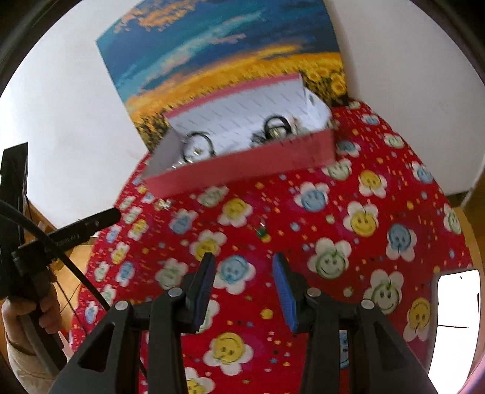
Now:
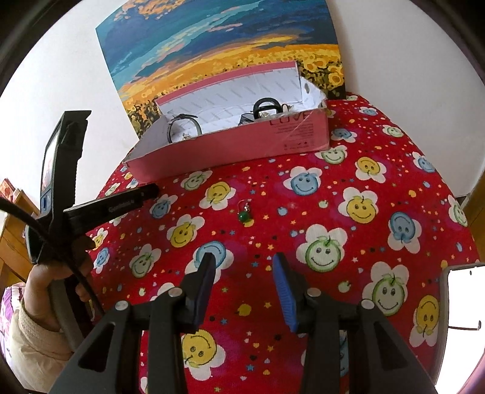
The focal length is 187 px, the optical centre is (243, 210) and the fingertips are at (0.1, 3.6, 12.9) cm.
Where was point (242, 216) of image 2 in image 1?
[260, 232]
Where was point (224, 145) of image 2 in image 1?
[237, 164]
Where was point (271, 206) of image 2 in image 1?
[284, 223]
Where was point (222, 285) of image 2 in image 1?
[246, 293]
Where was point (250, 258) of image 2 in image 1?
[269, 270]
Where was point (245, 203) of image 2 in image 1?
[261, 219]
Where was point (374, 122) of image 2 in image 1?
[376, 132]
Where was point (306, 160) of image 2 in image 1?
[313, 176]
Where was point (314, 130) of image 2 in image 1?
[321, 147]
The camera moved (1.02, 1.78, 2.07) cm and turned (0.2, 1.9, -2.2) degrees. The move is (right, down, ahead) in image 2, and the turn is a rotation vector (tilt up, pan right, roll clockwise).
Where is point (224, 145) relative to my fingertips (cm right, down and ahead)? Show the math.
Same point in image 1: (237, 164)
Lens distortion: too large to triangulate
Depth by eye ≈ 19.5 cm
Right of the camera ≈ -2.1 cm
Down from the camera ≈ -7.1 cm
Offset = (right, down, depth) - fingertips = (-2.1, -7.1, 19.5) - (0.1, 3.6, 12.9) = (-2.2, -10.7, 6.6) cm
Would closing now pinch that exact spot? no
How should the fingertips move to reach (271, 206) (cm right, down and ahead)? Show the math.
Same point in image 1: (284, 223)
Lens distortion: small
With the camera's turn undone = (284, 223) rotated by (-0.2, -1.9, 2.2) degrees = (277, 225)
Disparity in y = 225 - 206 = 19 px
Pixels from centre = 225 - 210 = 15 px
Depth = (focal length × move down - pixels from centre × move ahead) / disparity = (187 × 1.78 - 15 × 2.07) / 19 = (332.86 - 31.05) / 19 = 301.81 / 19 = 15.9 cm
Right of the camera = (x - centre x) × depth / focal length = (271 - 243) × 15.9 / 187 = 2.4 cm
Down from the camera = (y - centre y) × depth / focal length = (206 - 210) × 15.9 / 187 = -0.3 cm
Offset = (right, down, depth) - fingertips = (2.4, -0.3, 15.9) - (0.1, 3.6, 12.9) = (2.3, -3.9, 3.0) cm
Would closing now pinch that exact spot? no
